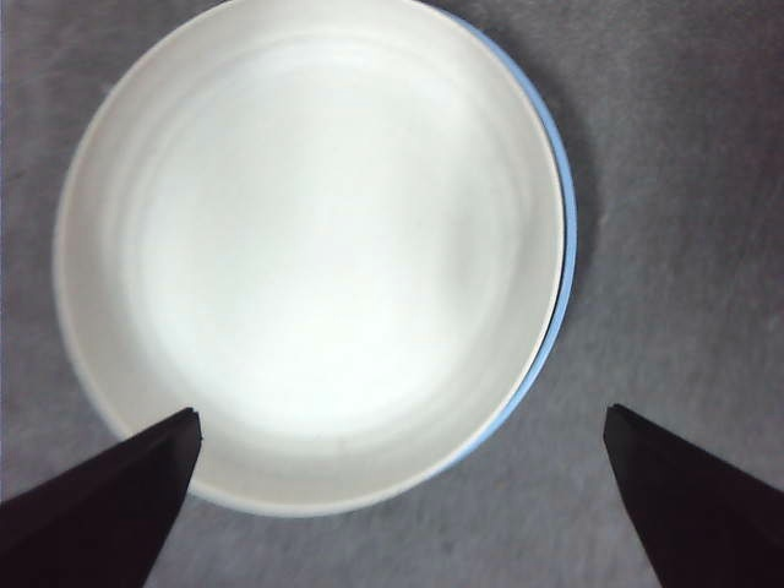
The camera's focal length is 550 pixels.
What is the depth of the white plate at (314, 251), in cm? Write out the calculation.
Real size ≈ 22.5 cm
Edge pixels: (53, 258), (575, 258)
Size in pixels = 575 − 53 = 522 px
Depth = focal length × real size ÷ size in pixels = 550 × 22.5 ÷ 522 = 23.7 cm
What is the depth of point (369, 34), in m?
0.233
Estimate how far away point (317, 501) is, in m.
0.212
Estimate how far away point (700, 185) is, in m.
0.212
